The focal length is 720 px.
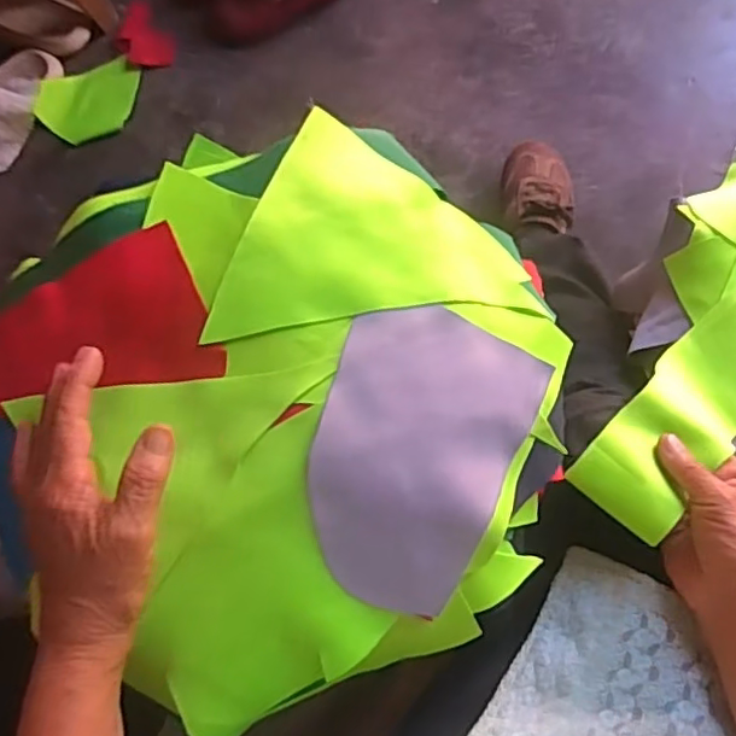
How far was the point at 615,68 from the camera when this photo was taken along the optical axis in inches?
39.38

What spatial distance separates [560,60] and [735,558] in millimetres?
821

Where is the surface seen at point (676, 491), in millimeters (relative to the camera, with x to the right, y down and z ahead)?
(205, 83, 455)

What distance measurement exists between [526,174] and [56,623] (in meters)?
0.735

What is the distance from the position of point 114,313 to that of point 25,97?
2.560 feet

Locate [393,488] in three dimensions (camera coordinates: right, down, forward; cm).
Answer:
(1.6, 6.8, 40.2)

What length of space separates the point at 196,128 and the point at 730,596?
36.95 inches

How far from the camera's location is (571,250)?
76.9cm

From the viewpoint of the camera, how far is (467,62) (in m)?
1.033

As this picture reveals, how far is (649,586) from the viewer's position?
1.498 ft

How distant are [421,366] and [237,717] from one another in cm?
22.5

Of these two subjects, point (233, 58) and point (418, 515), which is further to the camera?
point (233, 58)

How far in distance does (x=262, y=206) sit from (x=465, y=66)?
2.297 ft

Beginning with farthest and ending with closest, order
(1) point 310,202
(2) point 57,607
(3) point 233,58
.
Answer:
(3) point 233,58 → (1) point 310,202 → (2) point 57,607

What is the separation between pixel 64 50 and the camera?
1100 mm

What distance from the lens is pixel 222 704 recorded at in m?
0.408

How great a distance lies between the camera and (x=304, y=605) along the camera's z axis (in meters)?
0.405

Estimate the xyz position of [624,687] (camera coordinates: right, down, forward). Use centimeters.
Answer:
(16.1, 20.0, 42.8)

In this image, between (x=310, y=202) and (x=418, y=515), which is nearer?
(x=418, y=515)

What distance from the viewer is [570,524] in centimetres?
48.3

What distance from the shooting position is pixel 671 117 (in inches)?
38.22

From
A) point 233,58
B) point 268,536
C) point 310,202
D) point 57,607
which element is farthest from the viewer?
point 233,58

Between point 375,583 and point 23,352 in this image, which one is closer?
point 375,583
